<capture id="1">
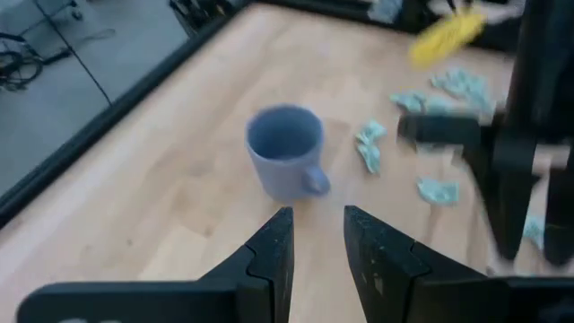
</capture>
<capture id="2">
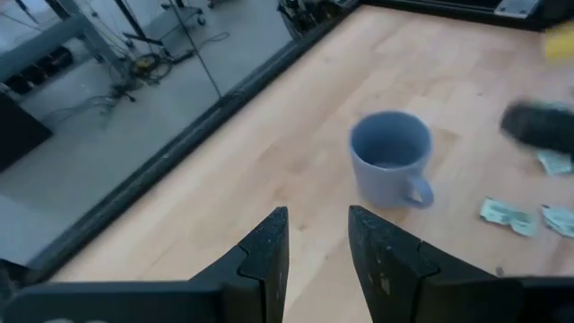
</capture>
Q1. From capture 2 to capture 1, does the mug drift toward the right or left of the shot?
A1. left

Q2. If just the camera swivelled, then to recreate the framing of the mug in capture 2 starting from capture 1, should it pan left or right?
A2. left

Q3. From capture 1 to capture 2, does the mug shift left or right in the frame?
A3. right

